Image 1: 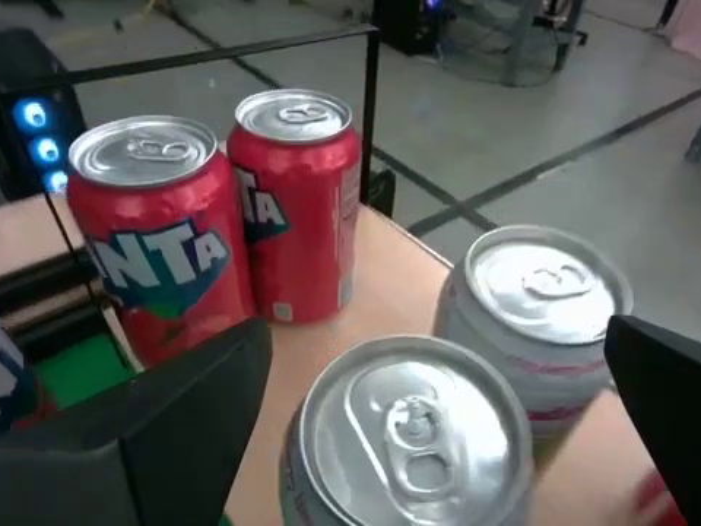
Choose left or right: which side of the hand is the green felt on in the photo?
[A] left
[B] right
[A]
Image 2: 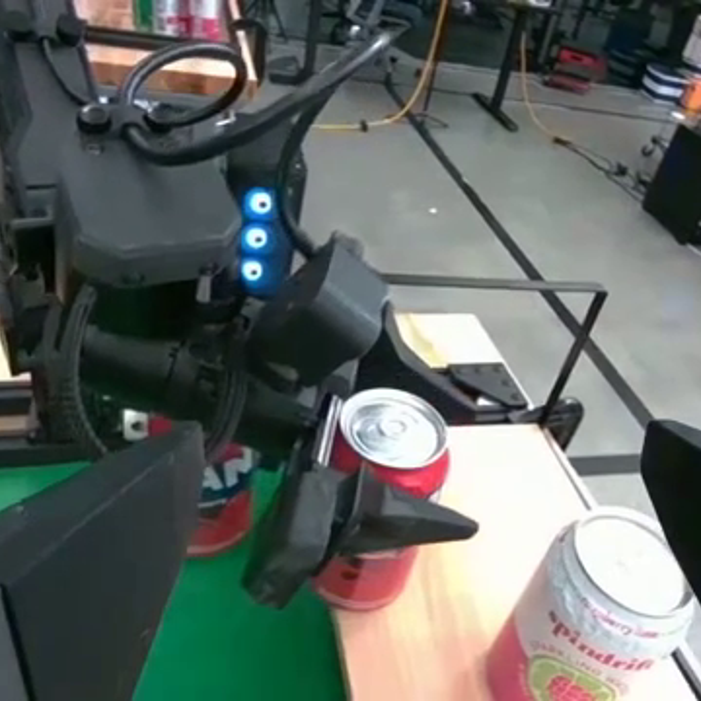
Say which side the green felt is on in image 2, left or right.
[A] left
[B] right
[A]
